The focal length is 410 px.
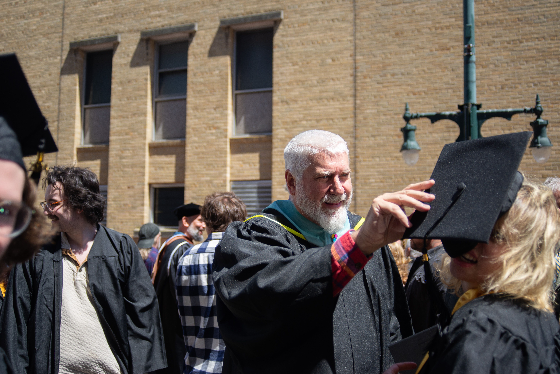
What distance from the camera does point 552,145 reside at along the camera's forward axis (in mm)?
8719

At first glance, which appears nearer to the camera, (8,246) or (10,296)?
(8,246)

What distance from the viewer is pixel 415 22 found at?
978 cm

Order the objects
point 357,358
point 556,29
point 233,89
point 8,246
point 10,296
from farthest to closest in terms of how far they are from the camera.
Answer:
point 233,89
point 556,29
point 10,296
point 357,358
point 8,246

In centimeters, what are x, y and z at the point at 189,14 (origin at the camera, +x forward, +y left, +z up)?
(1150, 255, 485)

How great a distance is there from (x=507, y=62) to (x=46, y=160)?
12917mm

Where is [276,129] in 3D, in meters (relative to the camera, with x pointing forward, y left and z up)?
(10.60, 0.10, 1.49)

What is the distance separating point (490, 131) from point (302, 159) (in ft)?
28.3

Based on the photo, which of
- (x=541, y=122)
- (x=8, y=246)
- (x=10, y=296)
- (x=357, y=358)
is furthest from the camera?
(x=541, y=122)

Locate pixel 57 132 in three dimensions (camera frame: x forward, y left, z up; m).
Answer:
(12.67, 6.88, 1.68)

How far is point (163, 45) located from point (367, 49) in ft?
19.8

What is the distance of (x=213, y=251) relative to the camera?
3.42 metres

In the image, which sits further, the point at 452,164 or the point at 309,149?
the point at 309,149

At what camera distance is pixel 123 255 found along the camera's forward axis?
3.09 metres

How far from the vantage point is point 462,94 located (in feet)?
31.2

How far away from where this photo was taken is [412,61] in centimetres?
978

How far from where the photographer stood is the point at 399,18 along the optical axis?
989cm

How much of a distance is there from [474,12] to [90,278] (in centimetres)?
823

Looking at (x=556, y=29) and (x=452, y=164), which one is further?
(x=556, y=29)

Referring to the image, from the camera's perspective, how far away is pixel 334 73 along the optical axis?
10.2m

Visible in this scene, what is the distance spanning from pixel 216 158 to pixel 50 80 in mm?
6220

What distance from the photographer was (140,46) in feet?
39.1

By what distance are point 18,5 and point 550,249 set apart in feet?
53.6
